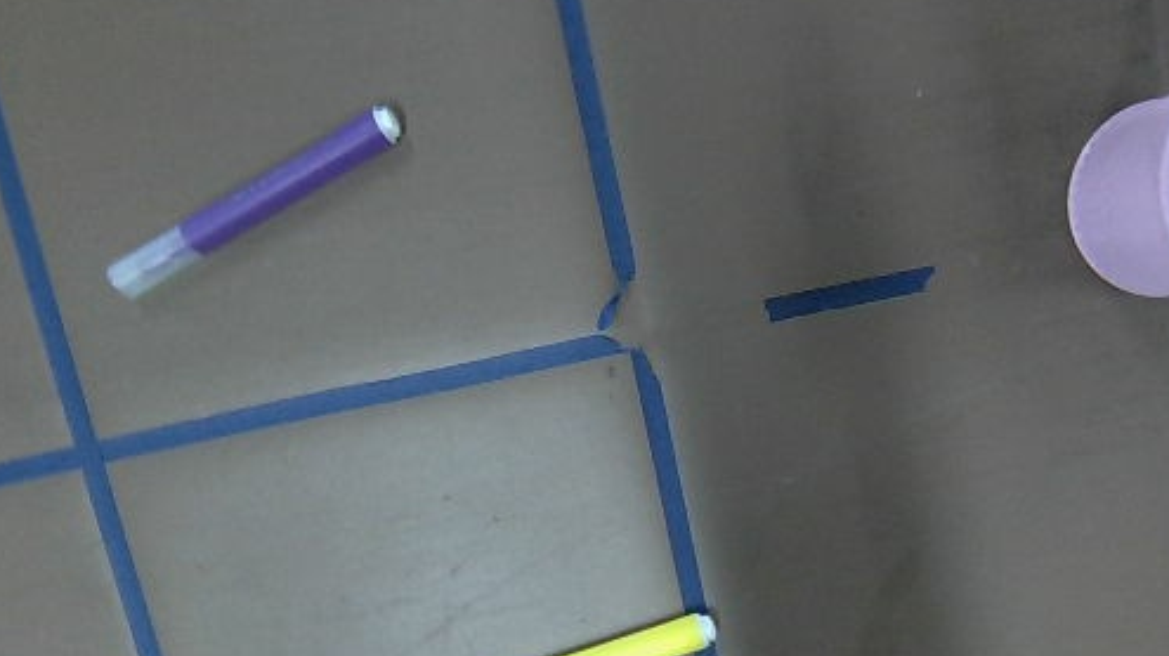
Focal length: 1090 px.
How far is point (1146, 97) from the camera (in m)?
0.46
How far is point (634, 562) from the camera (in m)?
0.47
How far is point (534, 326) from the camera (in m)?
0.46
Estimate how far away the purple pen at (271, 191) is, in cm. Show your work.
True span ≈ 13.7 cm
Endpoints: (115, 284), (399, 116)
Apparent span = sqrt((399 - 115)^2 + (284 - 116)^2) = 330 px
Depth = focal length * true span / apparent span = 1090 * 13.7 / 330 = 45.3 cm
